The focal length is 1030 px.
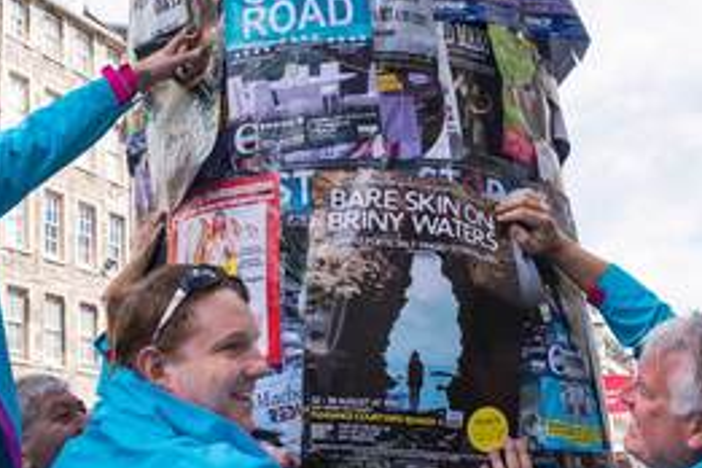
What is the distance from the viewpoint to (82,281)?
31306 millimetres

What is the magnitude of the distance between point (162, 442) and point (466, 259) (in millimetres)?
939

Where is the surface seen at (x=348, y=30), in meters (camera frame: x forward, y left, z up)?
(2.73, 0.01, 0.54)

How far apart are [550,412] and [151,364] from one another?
1.00 meters

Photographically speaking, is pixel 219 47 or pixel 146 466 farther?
pixel 219 47

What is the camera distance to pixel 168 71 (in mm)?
2933

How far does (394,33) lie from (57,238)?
29.5 metres

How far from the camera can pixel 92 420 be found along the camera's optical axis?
2.22 m

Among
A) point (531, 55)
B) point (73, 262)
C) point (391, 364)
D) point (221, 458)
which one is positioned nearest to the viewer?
point (221, 458)

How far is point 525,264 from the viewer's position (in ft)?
8.82

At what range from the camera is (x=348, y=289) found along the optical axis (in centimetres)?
253

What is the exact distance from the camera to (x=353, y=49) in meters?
2.72

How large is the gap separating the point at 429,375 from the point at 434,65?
0.84 meters

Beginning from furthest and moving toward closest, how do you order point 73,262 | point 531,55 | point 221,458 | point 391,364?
1. point 73,262
2. point 531,55
3. point 391,364
4. point 221,458

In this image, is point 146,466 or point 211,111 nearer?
point 146,466

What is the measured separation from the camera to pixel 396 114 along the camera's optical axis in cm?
269

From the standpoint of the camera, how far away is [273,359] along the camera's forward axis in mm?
2500

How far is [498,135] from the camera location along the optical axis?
2.79 m

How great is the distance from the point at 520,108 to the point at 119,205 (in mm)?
31930

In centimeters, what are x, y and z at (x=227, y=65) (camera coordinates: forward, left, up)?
(281, 34, 46)

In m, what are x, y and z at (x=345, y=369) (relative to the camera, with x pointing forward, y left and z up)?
(2.47, 0.01, -0.32)

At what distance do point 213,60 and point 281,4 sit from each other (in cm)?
25

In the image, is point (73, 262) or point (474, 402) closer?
point (474, 402)
